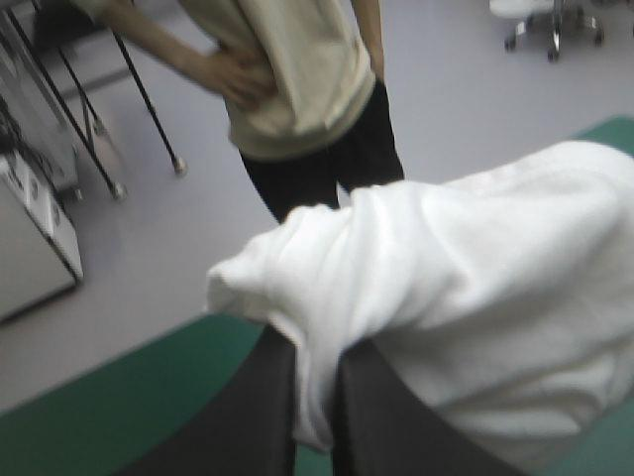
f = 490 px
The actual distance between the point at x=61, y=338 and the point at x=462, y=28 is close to 3.2 m.
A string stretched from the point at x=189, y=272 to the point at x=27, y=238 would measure 0.7 m.
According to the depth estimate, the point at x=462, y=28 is 3.5 m from the camera.
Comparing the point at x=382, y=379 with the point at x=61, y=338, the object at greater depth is the point at x=61, y=338.
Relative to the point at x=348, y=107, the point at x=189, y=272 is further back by 1.2 m.
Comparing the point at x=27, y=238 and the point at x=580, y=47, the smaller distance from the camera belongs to the point at x=27, y=238.
